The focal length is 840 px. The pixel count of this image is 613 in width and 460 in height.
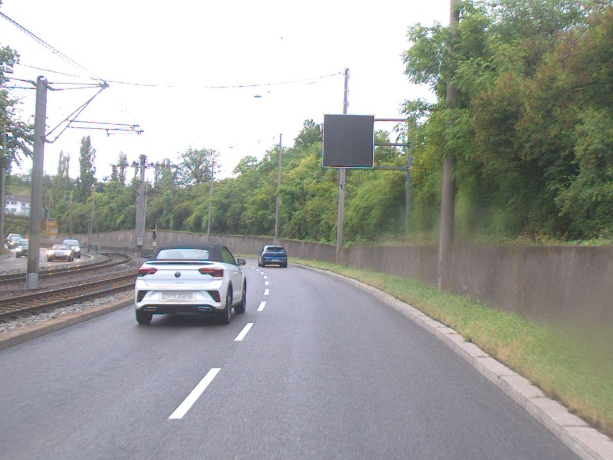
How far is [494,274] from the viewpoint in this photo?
16.8m

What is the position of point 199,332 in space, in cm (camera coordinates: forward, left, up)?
(1504, 189, -173)

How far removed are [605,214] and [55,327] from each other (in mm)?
10097

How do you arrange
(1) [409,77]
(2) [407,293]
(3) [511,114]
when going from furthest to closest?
(1) [409,77] > (2) [407,293] > (3) [511,114]

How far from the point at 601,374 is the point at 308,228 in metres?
69.4

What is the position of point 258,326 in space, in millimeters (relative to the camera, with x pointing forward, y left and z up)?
(15848, 893, -1723)

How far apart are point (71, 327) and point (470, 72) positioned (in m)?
11.1

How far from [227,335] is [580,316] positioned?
20.3 feet

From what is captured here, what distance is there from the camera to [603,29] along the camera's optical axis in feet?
32.7

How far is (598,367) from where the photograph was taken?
8339mm

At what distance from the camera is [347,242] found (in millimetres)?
55306

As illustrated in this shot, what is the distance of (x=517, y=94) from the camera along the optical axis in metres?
16.8

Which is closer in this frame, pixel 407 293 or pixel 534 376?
pixel 534 376

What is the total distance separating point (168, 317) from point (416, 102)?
1264cm

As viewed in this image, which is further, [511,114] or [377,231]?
[377,231]

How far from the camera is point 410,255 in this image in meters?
29.1

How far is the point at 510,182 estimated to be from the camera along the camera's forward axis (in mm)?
18868

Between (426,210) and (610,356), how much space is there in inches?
991

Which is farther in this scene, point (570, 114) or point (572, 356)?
point (570, 114)

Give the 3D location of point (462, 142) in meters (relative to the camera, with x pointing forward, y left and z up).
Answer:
(21.00, -3.96, 2.11)

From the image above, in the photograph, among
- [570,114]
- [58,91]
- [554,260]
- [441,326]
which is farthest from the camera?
[58,91]

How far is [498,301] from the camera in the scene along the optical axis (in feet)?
52.9

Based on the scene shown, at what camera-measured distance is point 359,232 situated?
5191cm
